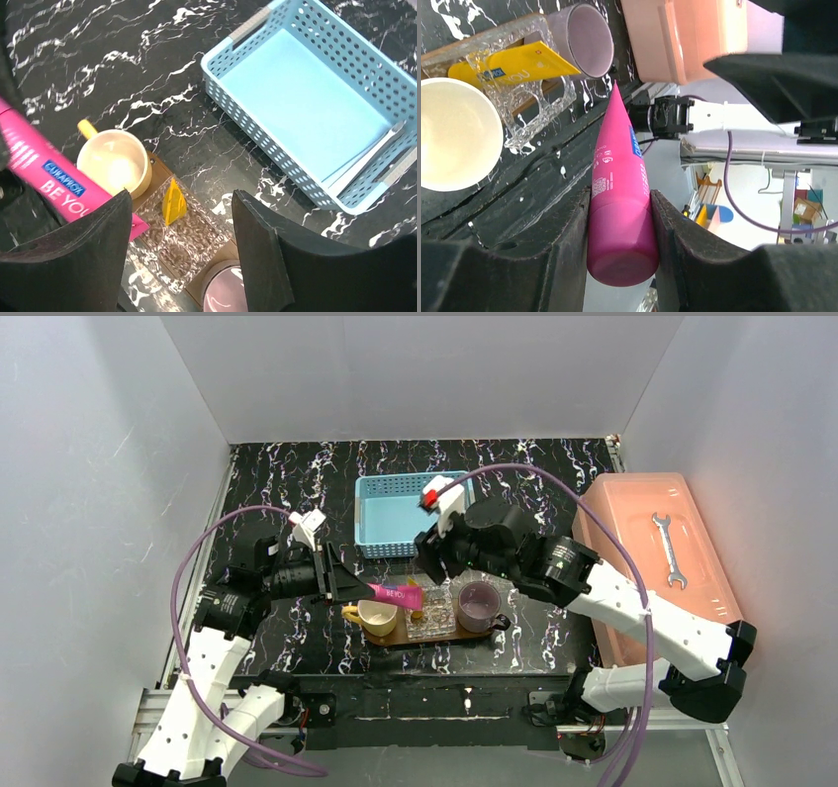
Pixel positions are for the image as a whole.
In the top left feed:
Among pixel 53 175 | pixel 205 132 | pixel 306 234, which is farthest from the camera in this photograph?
pixel 205 132

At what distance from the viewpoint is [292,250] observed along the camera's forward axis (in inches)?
2.74

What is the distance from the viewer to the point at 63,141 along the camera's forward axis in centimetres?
44.6

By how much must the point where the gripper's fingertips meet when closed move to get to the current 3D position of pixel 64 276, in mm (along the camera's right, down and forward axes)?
(-20, 8, -86)

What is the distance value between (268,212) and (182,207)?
0.194 meters

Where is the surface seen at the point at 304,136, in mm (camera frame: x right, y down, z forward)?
(155, -31, 471)

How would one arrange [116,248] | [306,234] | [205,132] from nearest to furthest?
1. [306,234]
2. [116,248]
3. [205,132]

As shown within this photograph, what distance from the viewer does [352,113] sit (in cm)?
48.6

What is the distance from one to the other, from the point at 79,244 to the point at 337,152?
46.1 centimetres

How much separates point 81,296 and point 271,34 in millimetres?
516

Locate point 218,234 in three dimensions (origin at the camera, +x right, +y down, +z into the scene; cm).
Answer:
(1.0, 9.0, 32.4)

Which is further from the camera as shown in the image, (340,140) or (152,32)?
(152,32)

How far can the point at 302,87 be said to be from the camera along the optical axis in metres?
0.493

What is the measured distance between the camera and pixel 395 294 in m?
0.042

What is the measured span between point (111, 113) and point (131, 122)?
1.54 inches

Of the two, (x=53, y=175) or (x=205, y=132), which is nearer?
(x=53, y=175)

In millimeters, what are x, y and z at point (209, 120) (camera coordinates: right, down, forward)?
(-1, -59, 471)

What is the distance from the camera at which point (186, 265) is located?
1.032 feet

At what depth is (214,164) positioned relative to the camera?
17.85 inches

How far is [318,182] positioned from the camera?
1.218 feet

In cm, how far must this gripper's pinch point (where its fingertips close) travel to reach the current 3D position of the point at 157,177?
27.2

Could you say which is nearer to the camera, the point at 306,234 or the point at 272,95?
the point at 306,234

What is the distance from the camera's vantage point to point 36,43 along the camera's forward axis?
1.602ft

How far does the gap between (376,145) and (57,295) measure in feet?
1.621

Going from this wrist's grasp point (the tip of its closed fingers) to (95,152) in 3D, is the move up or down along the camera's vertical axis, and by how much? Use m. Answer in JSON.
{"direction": "up", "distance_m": 0.025}

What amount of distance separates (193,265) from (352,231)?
0.267 m

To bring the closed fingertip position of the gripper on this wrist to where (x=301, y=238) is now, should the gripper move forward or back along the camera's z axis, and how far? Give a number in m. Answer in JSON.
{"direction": "back", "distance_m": 0.067}
